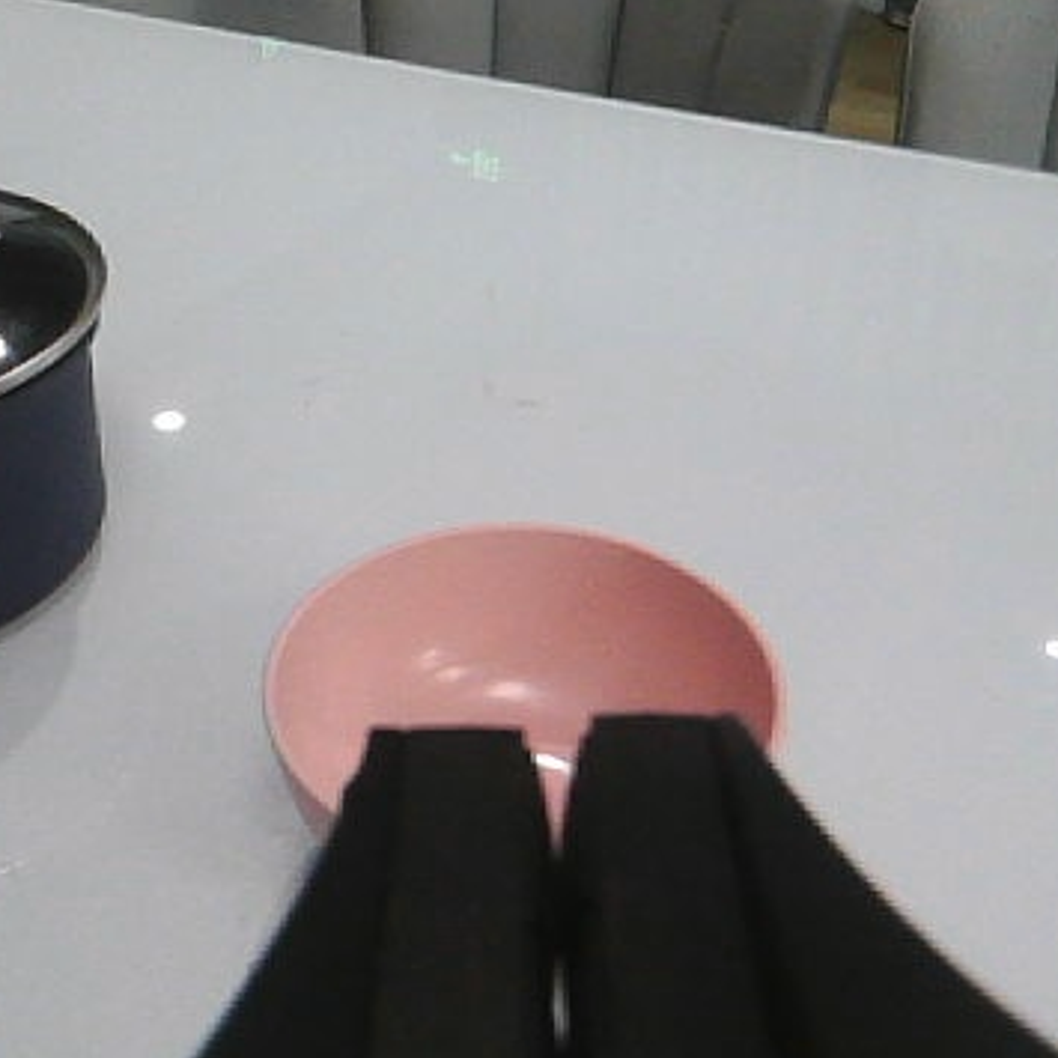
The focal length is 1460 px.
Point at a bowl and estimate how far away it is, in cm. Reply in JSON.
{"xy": [534, 630], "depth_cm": 44.2}
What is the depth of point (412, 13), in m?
1.395
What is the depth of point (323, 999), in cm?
8.1
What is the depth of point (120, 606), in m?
0.490
